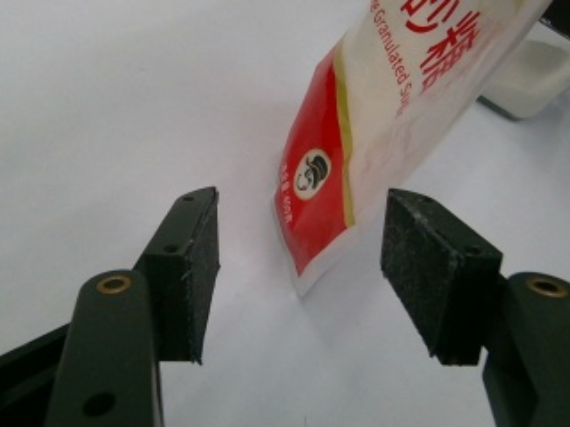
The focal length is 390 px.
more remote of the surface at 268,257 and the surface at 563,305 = surface at 268,257
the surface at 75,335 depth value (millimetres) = 58
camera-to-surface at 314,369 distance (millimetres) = 169
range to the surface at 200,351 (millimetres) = 85
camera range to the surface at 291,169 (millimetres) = 168
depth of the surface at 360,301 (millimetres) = 192
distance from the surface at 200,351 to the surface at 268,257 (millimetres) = 103
